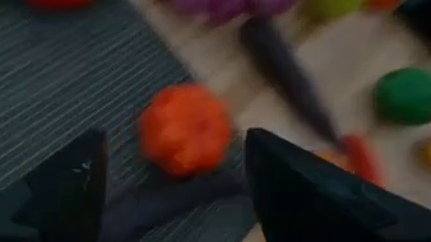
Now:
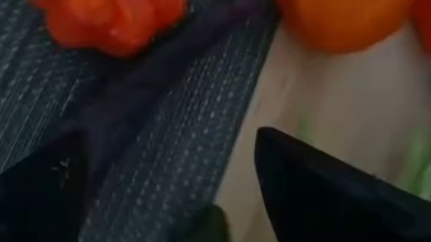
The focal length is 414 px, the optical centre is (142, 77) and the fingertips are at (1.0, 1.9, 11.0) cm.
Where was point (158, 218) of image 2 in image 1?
out of view
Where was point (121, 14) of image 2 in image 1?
[184, 149]
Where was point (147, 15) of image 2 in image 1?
[197, 156]
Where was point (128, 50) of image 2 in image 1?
[179, 171]
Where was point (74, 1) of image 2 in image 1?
[164, 132]
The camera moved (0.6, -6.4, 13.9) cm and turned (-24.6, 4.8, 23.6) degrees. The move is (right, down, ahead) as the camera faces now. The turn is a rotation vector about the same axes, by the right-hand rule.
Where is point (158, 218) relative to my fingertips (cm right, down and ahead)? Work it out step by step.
In image 1: out of view, so can't triangulate
Depth ≈ 22.0 cm
Right of the camera = (x − centre x) × depth / focal length = (158 − 142) × 22.0 / 414 = 0.9 cm
Down from the camera = (y − centre y) × depth / focal length = (218 − 77) × 22.0 / 414 = 7.5 cm
Offset = (right, down, depth) − fingertips = (0.9, 7.5, 22.0) − (1.0, 1.9, 11.0) = (-0.1, 5.6, 11.0) cm
Would the fingertips close on that exact spot? no
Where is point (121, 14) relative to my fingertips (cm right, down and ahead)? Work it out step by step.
In image 1: (184, 149)
Lens distortion: small
Without the rotation = (184, 149) rotated by (24.6, -4.8, -23.6) degrees = (139, -43)
Disparity in y = -43 − 14 = -57 px
Pixels from centre = -43 − 77 = -120 px
Depth = (focal length × move down − pixels from centre × move ahead) / disparity = (414 × (-6.4) − (-120) × 13.9) / (-57) = (-2649.6 − (-1668)) / (-57) = -981.6 / (-57) = 17.2 cm
Right of the camera = (x − centre x) × depth / focal length = (121 − 142) × 17.2 / 414 = -0.9 cm
Down from the camera = (y − centre y) × depth / focal length = (14 − 77) × 17.2 / 414 = -2.6 cm
Offset = (right, down, depth) − fingertips = (-0.9, -2.6, 17.2) − (1.0, 1.9, 11.0) = (-1.9, -4.5, 6.2) cm
Would the fingertips close on that exact spot? no
